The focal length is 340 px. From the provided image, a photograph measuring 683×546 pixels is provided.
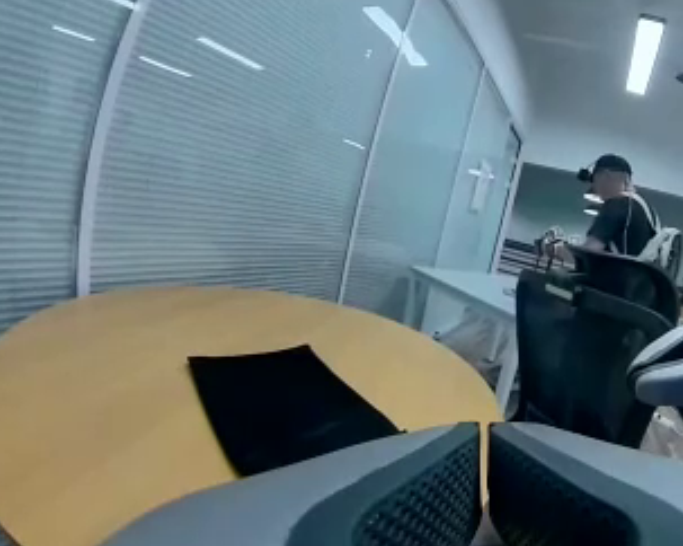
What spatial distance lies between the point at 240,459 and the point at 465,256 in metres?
3.103

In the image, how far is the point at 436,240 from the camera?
2494mm

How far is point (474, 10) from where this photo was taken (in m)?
1.881

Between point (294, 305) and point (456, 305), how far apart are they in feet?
8.397

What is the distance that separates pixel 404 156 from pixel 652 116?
385.1 centimetres

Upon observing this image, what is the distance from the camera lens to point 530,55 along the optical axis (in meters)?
3.012

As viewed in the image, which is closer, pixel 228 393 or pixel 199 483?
pixel 199 483

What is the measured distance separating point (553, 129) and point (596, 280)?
431.0 centimetres

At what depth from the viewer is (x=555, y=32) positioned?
2513 mm

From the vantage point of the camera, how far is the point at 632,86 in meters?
2.183

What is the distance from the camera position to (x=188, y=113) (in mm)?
936

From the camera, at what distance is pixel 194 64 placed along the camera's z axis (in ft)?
2.917

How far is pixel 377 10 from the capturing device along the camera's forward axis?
128.1cm

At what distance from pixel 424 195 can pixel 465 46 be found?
1101 mm

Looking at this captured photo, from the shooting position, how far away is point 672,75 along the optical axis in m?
2.118

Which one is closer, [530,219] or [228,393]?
[228,393]

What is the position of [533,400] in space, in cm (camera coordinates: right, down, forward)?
(48.2, 35.3, 77.2)

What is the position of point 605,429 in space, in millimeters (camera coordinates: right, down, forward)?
(513, 345, 524)

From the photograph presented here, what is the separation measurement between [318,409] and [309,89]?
110.5 cm

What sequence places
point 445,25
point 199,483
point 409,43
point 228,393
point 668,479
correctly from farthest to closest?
point 445,25, point 409,43, point 228,393, point 199,483, point 668,479

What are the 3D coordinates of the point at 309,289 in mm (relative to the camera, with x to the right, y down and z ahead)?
(-139, 74, 1559)

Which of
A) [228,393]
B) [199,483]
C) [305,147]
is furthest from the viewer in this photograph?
[305,147]
